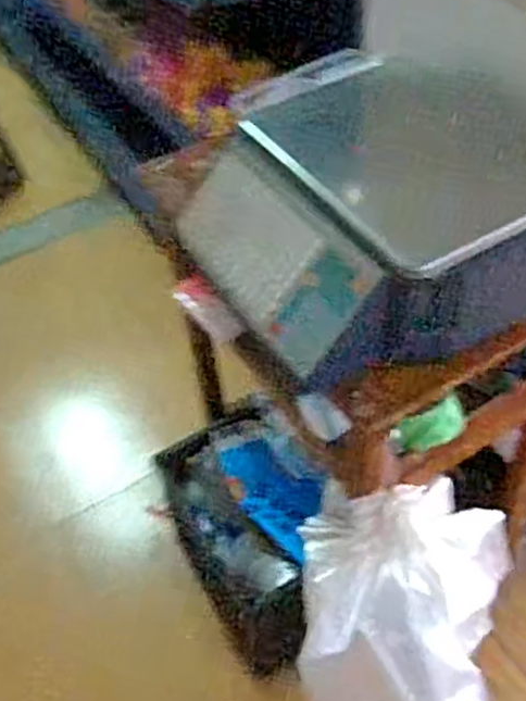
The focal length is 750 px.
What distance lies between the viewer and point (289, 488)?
4.215 ft

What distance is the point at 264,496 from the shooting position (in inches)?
51.04

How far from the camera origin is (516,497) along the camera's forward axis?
3.979ft

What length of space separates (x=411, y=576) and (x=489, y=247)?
1.369ft

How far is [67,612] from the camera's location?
170.9 centimetres

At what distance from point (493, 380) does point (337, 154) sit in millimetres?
356

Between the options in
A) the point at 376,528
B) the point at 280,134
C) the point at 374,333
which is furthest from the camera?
the point at 280,134

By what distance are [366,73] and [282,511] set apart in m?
0.719

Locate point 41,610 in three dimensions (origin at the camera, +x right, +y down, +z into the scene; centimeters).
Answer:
(-51.6, 60.4, 176.4)

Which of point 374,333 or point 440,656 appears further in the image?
point 440,656

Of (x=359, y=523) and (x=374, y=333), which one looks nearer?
(x=374, y=333)

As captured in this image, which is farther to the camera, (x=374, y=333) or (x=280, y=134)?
(x=280, y=134)

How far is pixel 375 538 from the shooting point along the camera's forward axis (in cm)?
88.6

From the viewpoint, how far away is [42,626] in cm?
173.7

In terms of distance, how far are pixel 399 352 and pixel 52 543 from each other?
4.212 feet

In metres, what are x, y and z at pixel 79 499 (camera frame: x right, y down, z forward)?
(-0.435, 0.352, 1.788)

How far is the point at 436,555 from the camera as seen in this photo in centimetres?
90.5

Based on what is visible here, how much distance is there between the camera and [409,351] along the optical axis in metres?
0.765

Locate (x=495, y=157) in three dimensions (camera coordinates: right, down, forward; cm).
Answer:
(28.1, -23.5, 89.3)

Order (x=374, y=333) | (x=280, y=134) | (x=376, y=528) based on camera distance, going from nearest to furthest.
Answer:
(x=374, y=333)
(x=376, y=528)
(x=280, y=134)

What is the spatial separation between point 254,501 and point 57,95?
5.829 feet

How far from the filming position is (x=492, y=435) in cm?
98.8

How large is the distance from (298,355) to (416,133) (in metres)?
0.375
